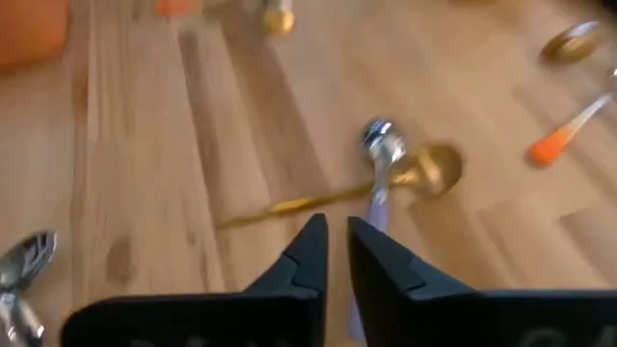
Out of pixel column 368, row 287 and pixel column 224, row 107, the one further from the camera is pixel column 224, row 107.
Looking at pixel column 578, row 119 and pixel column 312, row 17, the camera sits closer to pixel column 578, row 119.
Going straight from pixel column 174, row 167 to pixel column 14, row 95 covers 18.4 centimetres.
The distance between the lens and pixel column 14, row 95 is 28.4 centimetres.
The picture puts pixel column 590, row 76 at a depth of 27.0 centimetres.
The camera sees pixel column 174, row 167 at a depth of 24.2 centimetres.
